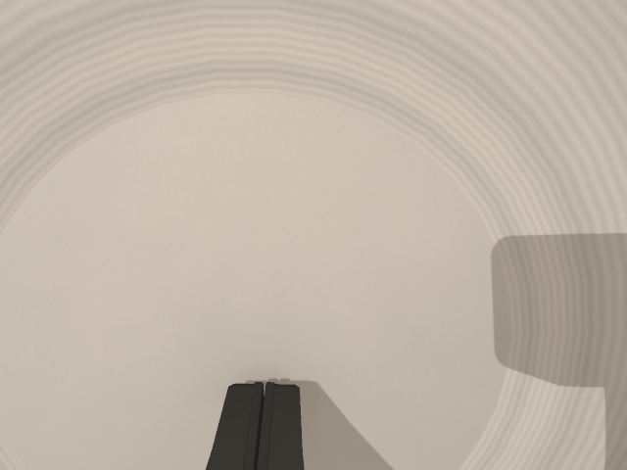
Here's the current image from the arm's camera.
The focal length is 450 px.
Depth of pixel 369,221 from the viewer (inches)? 4.1
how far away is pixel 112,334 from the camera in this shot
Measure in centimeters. 10.5
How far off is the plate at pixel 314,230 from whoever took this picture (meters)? 0.103
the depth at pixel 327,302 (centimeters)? 10.8
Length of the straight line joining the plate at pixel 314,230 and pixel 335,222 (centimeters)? 0.5
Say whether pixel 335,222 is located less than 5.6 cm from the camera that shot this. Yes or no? no
